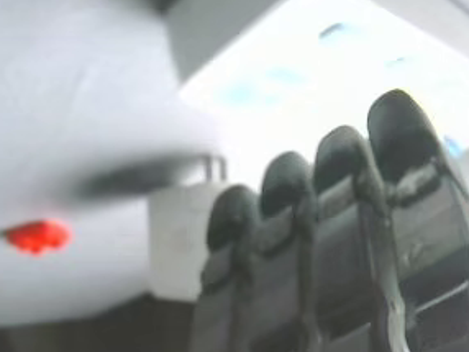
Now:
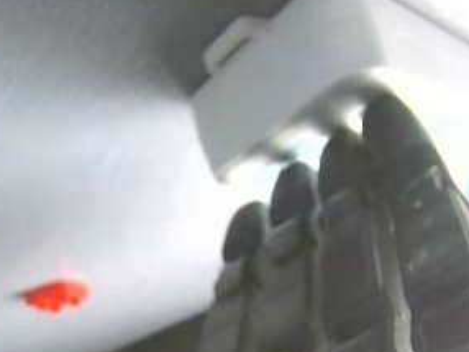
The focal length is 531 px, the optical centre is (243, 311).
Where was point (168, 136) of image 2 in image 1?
[143, 59]
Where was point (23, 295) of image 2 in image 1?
[4, 232]
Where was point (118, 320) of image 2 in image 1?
[100, 276]
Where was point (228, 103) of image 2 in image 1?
[198, 17]
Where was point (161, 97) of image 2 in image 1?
[136, 13]
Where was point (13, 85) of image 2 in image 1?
out of view
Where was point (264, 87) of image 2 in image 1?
out of view
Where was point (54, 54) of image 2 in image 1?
out of view
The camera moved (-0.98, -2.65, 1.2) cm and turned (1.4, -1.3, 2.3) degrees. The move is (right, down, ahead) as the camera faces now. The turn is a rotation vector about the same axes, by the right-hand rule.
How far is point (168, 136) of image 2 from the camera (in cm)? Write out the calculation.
In image 1: (143, 59)
Lens distortion: small
Without the rotation = (143, 59) rotated by (-1.4, 1.3, -2.3) degrees = (147, 80)
Parallax in y = 80 - 136 = -56 px
Pixels from centre = 80 - 311 = -231 px
Depth = (focal length * move down - pixels from centre * move ahead) / parallax = (531 * (-2.65) - (-231) * 1.2) / (-56) = (-1407.15 - (-277.2)) / (-56) = -1129.95 / (-56) = 20.2 cm
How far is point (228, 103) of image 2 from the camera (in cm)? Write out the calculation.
In image 1: (198, 17)
Lens distortion: small
Without the rotation = (198, 17) rotated by (-1.4, 1.3, -2.3) degrees = (199, 36)
Parallax in y = 36 - 103 = -67 px
Pixels from centre = 36 - 311 = -275 px
Depth = (focal length * move down - pixels from centre * move ahead) / parallax = (531 * (-2.65) - (-275) * 1.2) / (-67) = (-1407.15 - (-330)) / (-67) = -1077.15 / (-67) = 16.1 cm
